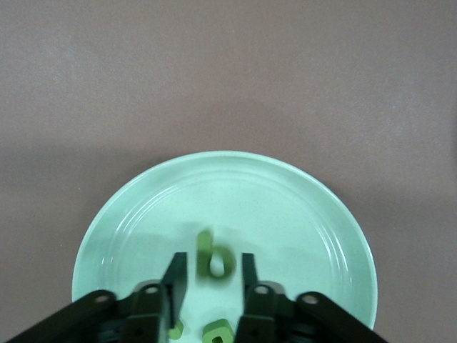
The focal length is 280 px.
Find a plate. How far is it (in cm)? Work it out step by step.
Position in the image: (262, 207)
Edges: (77, 257), (362, 233)
Apparent span = √((362 - 77)² + (257 - 233)²) = 286 px
True span ≈ 18.0 cm
Distance from the camera = focal length × true span / apparent span = 280 × 18.0 / 286 = 17.6 cm
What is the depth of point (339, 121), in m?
0.19
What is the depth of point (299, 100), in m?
0.19
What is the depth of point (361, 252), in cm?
17.6
